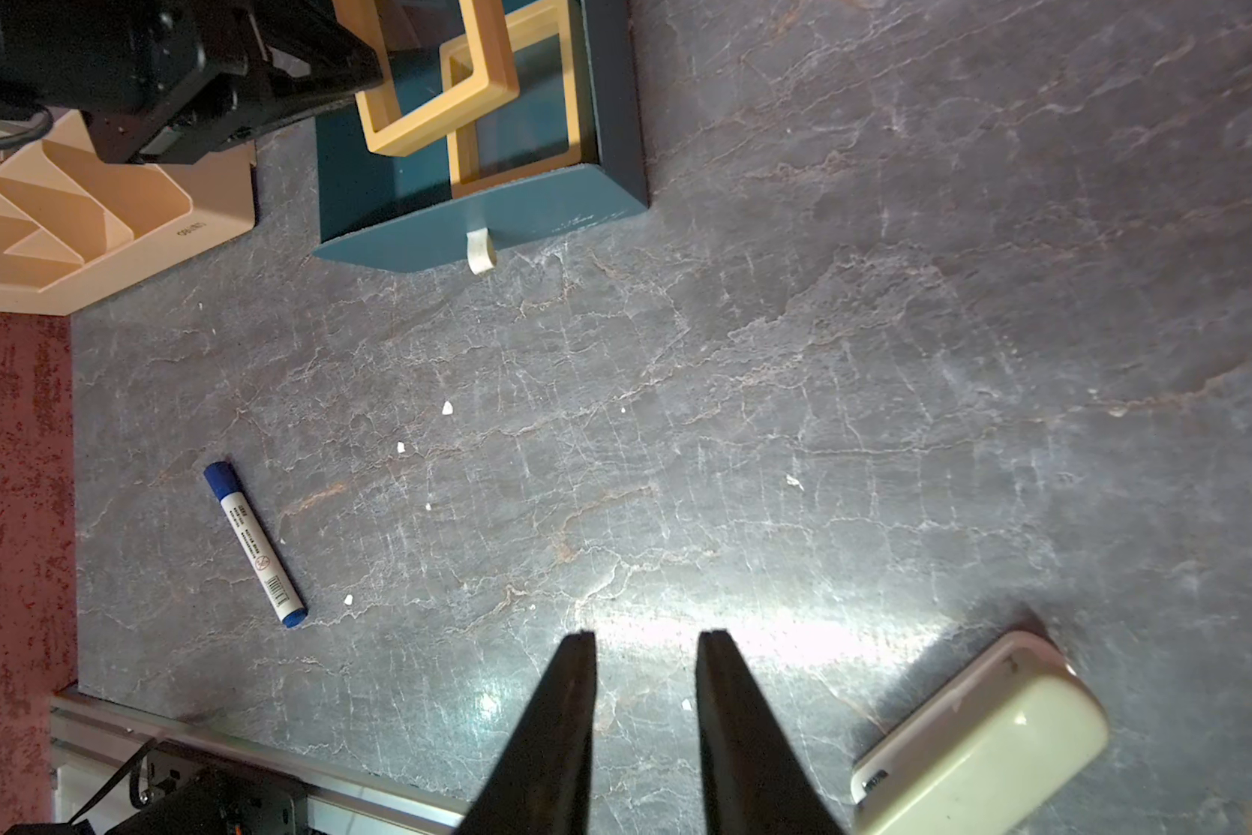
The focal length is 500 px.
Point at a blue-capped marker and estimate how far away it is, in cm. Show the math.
Location: (220, 473)
Endpoints: (213, 462), (297, 623)
Size in pixels = √((297 - 213)² + (623 - 462)²) = 182 px
Real size ≈ 14.5 cm
Distance = focal length × real size / size in pixels = 500 × 14.5 / 182 = 39.8 cm
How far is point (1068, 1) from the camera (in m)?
0.207
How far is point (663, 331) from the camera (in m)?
0.274
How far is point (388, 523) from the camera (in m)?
0.350
